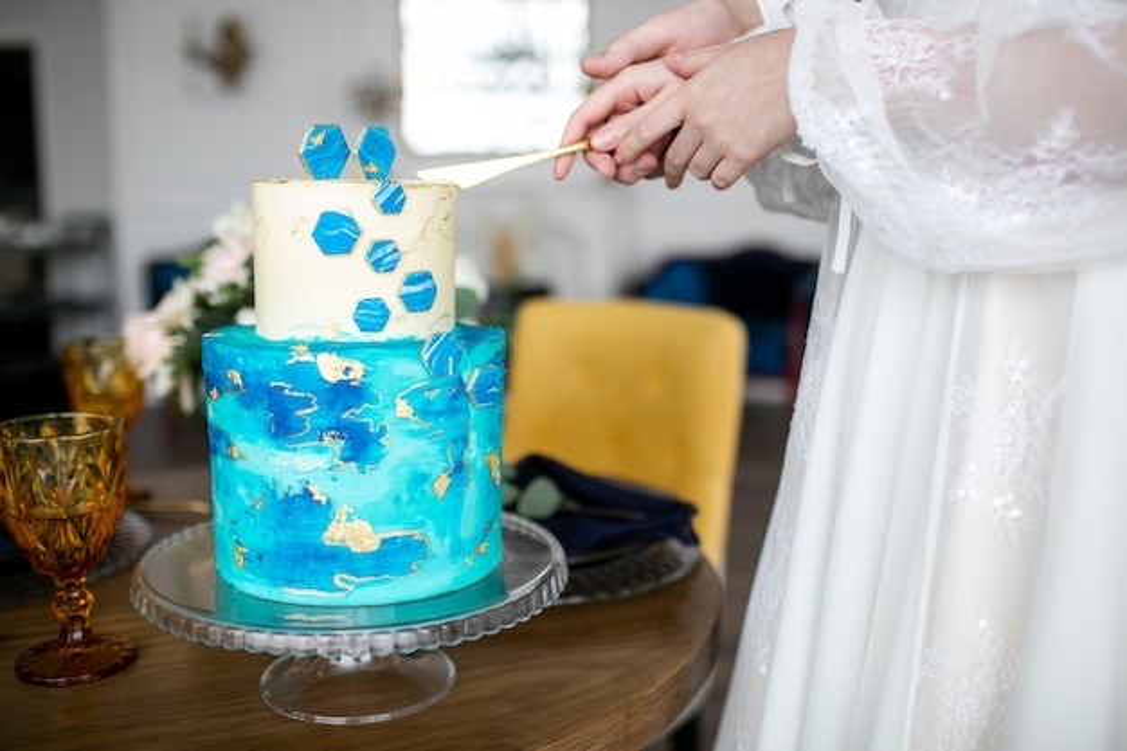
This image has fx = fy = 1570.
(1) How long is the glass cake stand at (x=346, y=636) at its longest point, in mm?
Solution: Approx. 237 mm
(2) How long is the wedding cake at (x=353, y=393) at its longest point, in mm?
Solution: Approx. 261 mm
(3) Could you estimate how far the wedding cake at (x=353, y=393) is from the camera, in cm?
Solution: Approx. 84.5 cm
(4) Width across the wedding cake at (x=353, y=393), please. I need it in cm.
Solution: Approx. 16.0 cm
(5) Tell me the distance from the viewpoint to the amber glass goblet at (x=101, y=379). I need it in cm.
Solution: Approx. 121.0 cm
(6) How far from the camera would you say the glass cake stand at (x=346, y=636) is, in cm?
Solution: Approx. 81.8 cm
